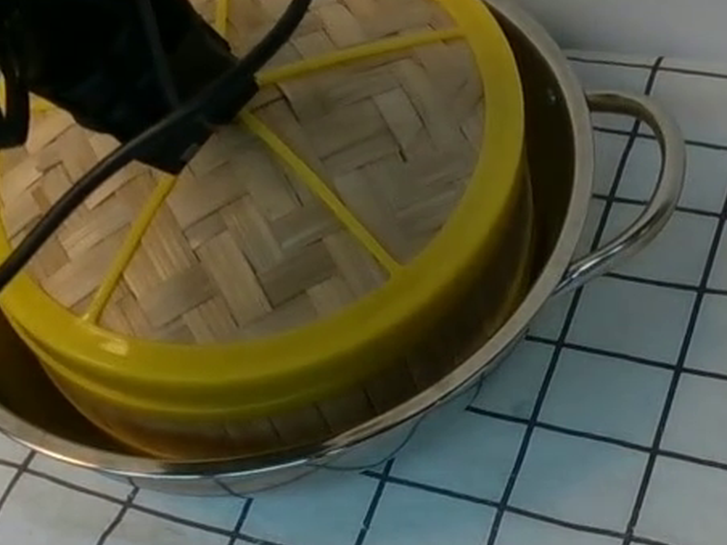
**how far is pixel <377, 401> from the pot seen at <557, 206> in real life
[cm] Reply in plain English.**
The vector from the pot seen at <557, 206> to pixel <377, 401> has a length of 10.2 cm.

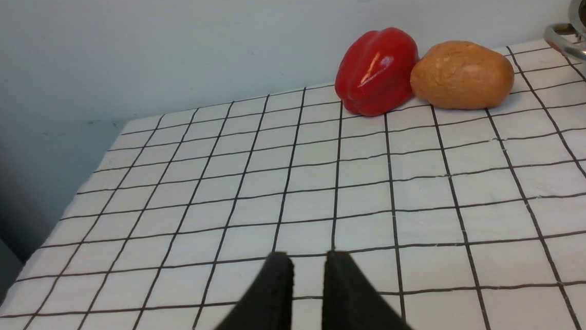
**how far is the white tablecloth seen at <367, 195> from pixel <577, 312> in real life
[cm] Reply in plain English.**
The vector from pixel <577, 312> to the white tablecloth seen at <367, 195> has a length of 16.4 cm.

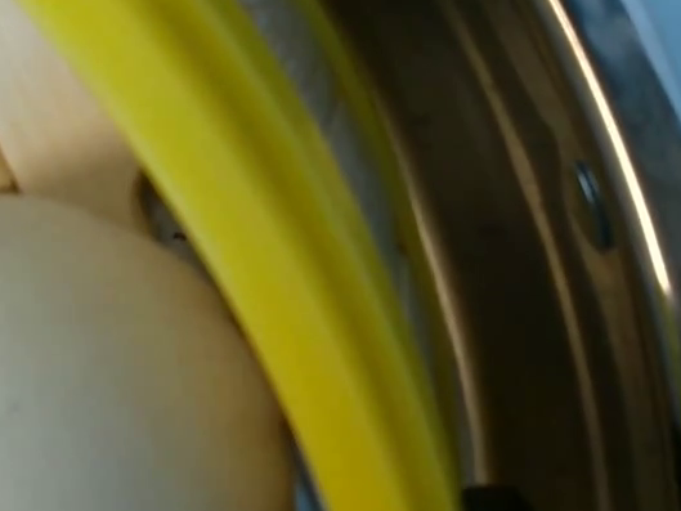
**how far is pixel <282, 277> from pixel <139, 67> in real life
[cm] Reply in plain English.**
The vector from pixel <139, 67> to pixel <282, 277> has a length of 1.5 cm.

